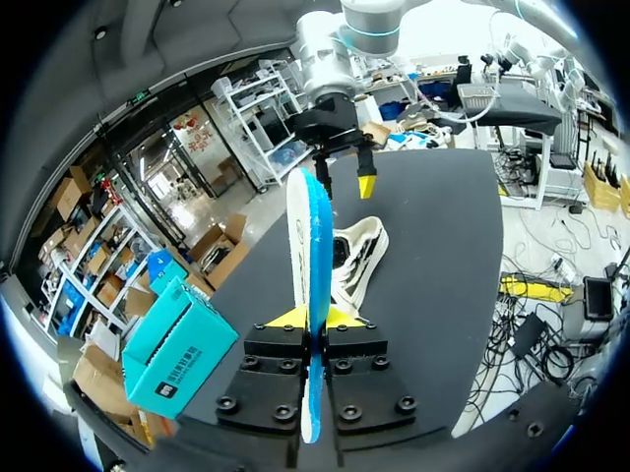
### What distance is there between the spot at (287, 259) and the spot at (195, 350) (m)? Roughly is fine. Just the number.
0.34

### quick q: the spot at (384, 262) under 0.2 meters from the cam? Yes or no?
No.

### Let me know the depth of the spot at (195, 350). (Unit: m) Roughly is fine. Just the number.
0.34

